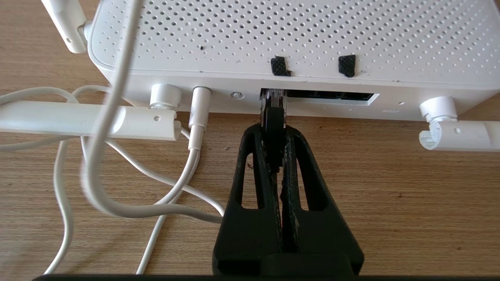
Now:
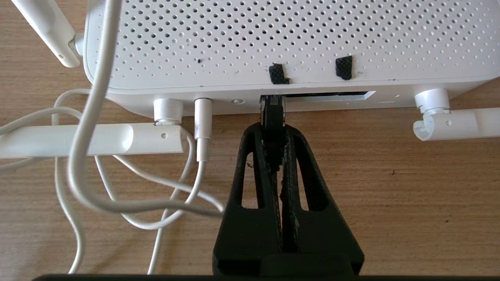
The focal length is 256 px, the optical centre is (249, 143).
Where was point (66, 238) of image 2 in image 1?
[53, 233]
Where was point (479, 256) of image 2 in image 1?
out of view
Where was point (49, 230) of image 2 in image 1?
[36, 224]
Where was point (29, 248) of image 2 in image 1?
[12, 242]
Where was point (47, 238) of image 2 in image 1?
[33, 233]
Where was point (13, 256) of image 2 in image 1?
out of view
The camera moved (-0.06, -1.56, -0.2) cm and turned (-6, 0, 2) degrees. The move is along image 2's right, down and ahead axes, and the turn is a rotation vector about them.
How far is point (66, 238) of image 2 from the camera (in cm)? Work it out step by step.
Same point in image 1: (53, 233)
Lens distortion: small
With the camera's turn undone = (53, 233) rotated by (6, 0, -2) degrees = (62, 210)
Shift in y = 210 - 238 = -28 px
Pixels from centre = 210 - 143 = 67 px
Depth = (focal length * move down - pixels from centre * move ahead) / shift = (256 * (-1.56) - 67 * (-0.2)) / (-28) = (-399.36 - (-13.4)) / (-28) = -385.96 / (-28) = 13.8 cm
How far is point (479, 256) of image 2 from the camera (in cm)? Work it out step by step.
Same point in image 1: out of view, so can't triangulate
Estimated depth: about 13.7 cm
